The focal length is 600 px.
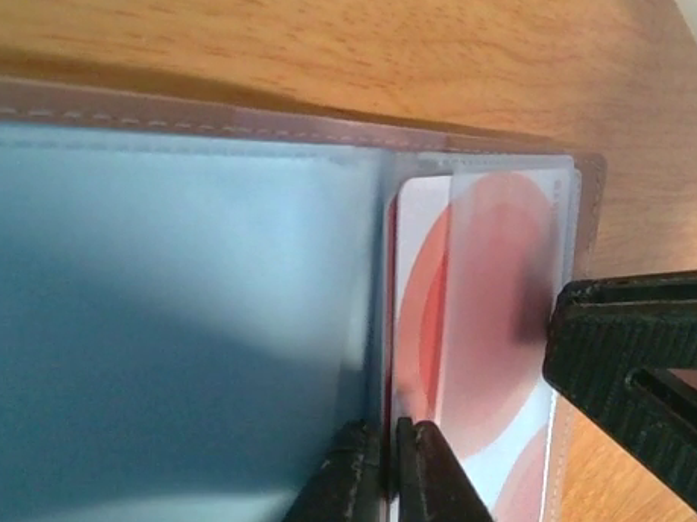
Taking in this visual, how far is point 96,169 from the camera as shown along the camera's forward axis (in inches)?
2.72

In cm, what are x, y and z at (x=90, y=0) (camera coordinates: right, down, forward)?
(-2.8, -2.8, 6.5)

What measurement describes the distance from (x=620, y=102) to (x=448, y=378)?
8.3 centimetres

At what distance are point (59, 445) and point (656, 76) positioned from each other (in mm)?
159

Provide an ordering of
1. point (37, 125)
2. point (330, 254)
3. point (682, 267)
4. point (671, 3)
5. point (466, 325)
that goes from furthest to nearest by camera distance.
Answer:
point (682, 267), point (671, 3), point (466, 325), point (330, 254), point (37, 125)

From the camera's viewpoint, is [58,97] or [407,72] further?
[407,72]

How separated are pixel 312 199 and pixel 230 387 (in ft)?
0.098

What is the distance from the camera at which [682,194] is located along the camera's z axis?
0.181 meters

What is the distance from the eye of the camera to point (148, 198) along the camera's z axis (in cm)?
7.4

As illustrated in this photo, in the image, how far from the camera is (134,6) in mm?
68

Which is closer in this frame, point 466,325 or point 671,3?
point 466,325

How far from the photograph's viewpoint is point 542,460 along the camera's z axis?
0.488 ft

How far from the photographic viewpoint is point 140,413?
0.261 ft

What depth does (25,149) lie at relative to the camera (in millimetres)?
64

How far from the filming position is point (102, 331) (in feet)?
0.244

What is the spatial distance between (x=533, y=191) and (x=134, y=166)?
8.4 cm

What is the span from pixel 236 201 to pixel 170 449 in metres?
0.035

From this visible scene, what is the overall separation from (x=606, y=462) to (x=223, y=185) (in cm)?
16.2

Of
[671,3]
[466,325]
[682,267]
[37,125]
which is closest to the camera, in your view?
[37,125]

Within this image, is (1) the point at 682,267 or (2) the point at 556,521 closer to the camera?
(2) the point at 556,521

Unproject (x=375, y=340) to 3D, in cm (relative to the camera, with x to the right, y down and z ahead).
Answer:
(0.5, 1.4, 10.5)

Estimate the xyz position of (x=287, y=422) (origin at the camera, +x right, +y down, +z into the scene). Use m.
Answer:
(-0.009, 0.026, 0.096)

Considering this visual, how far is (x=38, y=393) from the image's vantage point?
0.234 ft
